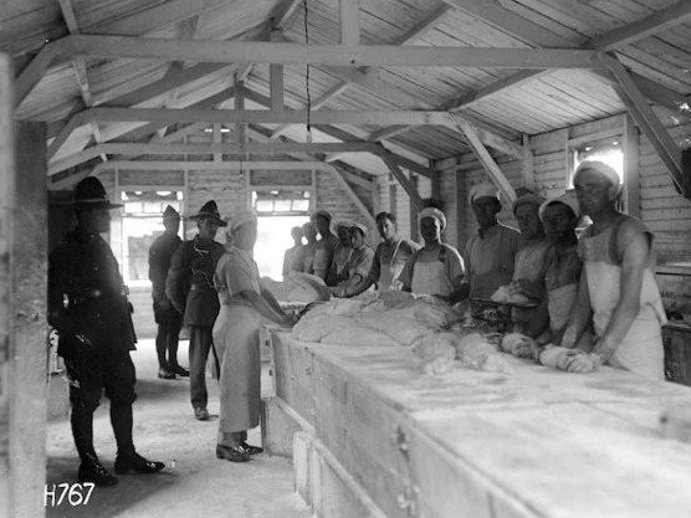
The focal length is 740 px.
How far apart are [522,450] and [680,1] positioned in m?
4.21

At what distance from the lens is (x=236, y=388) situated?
536cm

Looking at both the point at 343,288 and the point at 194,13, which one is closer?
the point at 194,13

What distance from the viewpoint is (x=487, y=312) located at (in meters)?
4.37

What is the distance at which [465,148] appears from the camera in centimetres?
1153

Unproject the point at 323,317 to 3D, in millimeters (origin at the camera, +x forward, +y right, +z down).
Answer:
(4761, -139, 374)

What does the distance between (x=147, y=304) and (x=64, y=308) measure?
1094 centimetres

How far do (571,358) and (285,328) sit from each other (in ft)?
8.39

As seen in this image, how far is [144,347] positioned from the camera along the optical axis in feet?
38.9

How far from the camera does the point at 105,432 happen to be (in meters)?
6.19

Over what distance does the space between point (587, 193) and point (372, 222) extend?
40.6 ft

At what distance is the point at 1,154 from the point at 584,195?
2555mm

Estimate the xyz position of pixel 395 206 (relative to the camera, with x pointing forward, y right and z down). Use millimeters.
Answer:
(15071, 1023, -1061)

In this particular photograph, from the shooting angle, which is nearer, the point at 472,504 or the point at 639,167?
the point at 472,504

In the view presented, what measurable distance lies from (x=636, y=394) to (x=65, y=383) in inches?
212

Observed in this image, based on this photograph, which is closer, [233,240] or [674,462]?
[674,462]

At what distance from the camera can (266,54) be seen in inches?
229

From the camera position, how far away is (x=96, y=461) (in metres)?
4.80

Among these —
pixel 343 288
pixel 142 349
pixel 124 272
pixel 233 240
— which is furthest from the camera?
pixel 124 272

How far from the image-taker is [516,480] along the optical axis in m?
1.83

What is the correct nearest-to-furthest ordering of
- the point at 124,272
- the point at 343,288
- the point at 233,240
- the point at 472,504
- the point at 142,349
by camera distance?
the point at 472,504 → the point at 233,240 → the point at 343,288 → the point at 142,349 → the point at 124,272

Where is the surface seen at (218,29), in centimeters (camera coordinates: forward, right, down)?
(837, -143, -259)

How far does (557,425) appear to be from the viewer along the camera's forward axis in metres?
2.31
